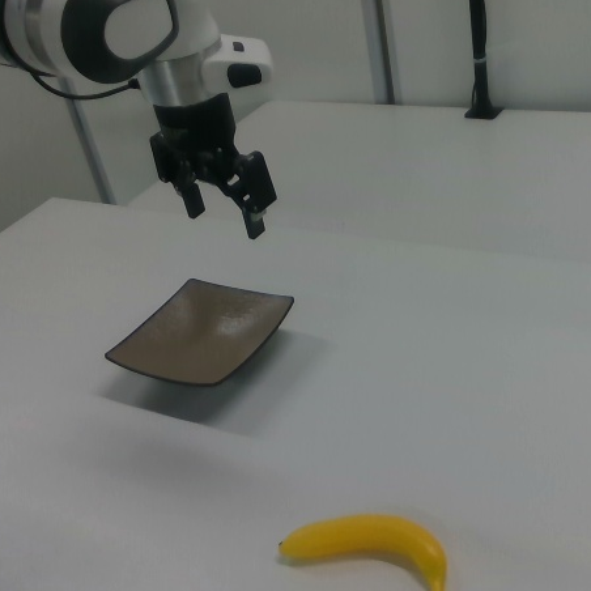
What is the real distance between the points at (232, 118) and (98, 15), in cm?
20.4
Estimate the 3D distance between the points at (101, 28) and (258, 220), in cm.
27.9
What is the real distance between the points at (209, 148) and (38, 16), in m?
0.21
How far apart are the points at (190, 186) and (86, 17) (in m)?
0.29
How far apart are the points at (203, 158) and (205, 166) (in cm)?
1.4
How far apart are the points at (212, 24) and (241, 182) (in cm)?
16.7
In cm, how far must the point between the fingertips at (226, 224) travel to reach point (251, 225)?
5.3
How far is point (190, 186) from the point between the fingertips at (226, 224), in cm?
5.9
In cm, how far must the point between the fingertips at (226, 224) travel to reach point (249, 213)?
6.0
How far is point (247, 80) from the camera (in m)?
0.77
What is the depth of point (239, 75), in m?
0.77
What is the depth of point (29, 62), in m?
0.68
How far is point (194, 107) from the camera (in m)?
0.78
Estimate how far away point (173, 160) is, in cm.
88.9
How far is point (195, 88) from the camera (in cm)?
75.6
